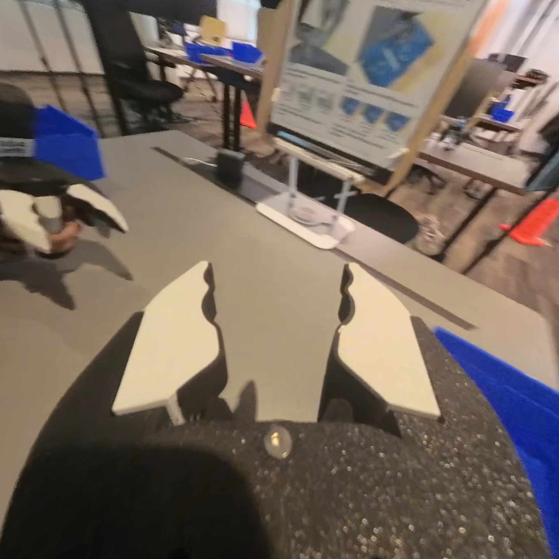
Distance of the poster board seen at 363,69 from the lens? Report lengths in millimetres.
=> around 378 mm
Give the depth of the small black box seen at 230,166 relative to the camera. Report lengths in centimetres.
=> around 67.5 cm
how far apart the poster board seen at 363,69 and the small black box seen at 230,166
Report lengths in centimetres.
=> around 40.6 cm
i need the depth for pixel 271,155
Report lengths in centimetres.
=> around 293.6 cm
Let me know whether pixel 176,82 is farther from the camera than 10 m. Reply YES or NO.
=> NO
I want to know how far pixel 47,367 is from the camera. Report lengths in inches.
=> around 11.0 in
